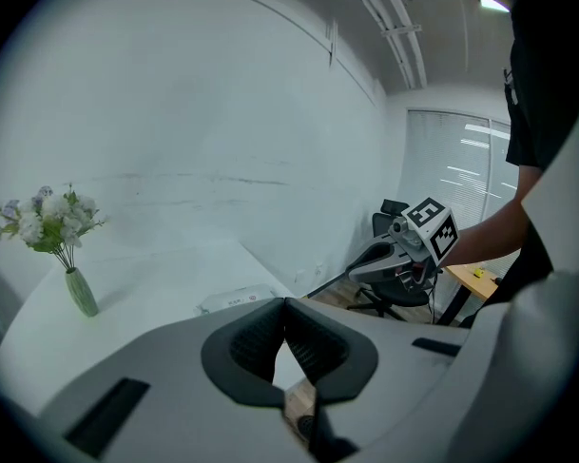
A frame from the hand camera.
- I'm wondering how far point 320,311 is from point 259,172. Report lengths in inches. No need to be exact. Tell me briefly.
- The direct distance between point 259,172 and point 320,311 works out to 29 inches.
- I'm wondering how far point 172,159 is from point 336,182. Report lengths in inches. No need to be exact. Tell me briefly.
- The direct distance between point 336,182 and point 172,159 works out to 45 inches.
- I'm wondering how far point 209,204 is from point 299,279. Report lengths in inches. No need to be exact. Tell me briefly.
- The direct distance between point 299,279 and point 209,204 works out to 41 inches.
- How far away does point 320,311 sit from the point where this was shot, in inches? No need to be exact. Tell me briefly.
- In this image, the depth of point 320,311 is roughly 3 inches.
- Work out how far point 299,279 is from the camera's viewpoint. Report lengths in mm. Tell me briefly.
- Measured from the camera, point 299,279 is 1320 millimetres away.
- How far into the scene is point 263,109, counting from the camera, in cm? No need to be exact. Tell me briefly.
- In this image, the depth of point 263,109 is roughly 60 centimetres.
